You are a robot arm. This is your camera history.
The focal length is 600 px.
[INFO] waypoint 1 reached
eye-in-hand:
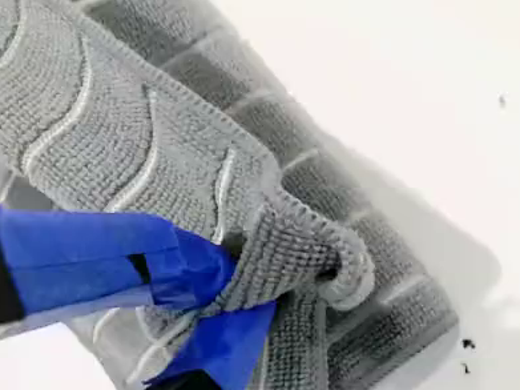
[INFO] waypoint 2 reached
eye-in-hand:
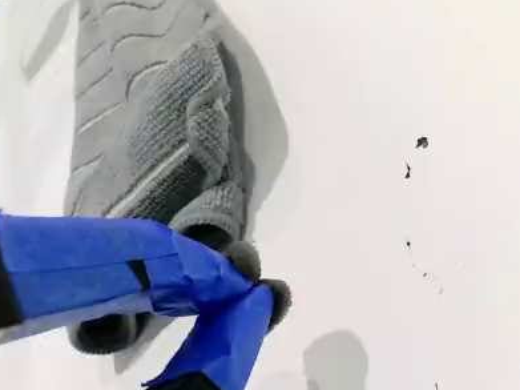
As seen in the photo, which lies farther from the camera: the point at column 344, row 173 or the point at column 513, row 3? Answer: The point at column 344, row 173
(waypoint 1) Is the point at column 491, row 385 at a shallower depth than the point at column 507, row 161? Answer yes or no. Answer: No
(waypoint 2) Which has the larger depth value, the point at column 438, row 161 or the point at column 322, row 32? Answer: The point at column 322, row 32
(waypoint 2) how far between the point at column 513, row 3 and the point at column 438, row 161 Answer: Around 4.0 cm
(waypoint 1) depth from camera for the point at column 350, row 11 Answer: Around 15.3 cm
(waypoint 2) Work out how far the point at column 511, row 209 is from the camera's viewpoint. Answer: Around 12.4 cm
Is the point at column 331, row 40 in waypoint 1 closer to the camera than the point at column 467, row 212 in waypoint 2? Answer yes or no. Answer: No
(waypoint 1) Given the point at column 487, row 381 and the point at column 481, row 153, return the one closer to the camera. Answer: The point at column 481, row 153
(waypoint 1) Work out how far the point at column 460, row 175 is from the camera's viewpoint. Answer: Around 15.6 cm
